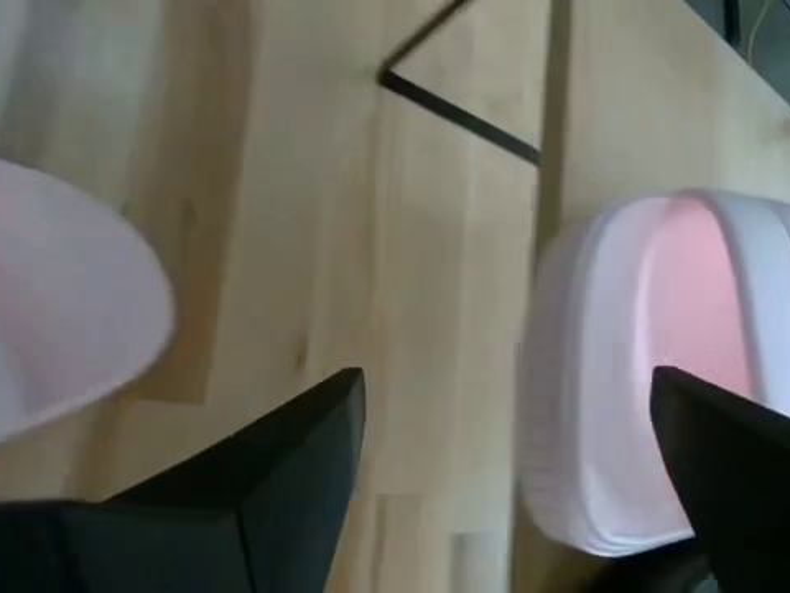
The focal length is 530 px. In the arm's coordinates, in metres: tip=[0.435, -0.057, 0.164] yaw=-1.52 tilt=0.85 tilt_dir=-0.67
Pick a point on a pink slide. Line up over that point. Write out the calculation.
Pink slide: pixel (50, 297)
Spot straight below the gripper: (264, 407)
Gap right in the picture ≈ -0.084 m
Gap up in the picture ≈ 0.031 m
Picture right, in the arm's axes = (cos(yaw), sin(yaw)) = (cos(-1.52), sin(-1.52)) = (0.051, -0.999)
Picture up, in the arm's axes = (-sin(yaw), cos(yaw)) = (0.999, 0.051)
Move = gap right × picture right + gap up × picture up = -0.084 × (0.051, -0.999) + 0.031 × (0.999, 0.051) = (0.027, 0.085) m
New position = tip + move = (0.435, -0.057) + (0.027, 0.085) = (0.462, 0.028) m
Distance to move = √(0.027² + 0.085²) = 0.089 m
Lined up already (within 0.02 m)? 0.089 ≥ 0.02, so no
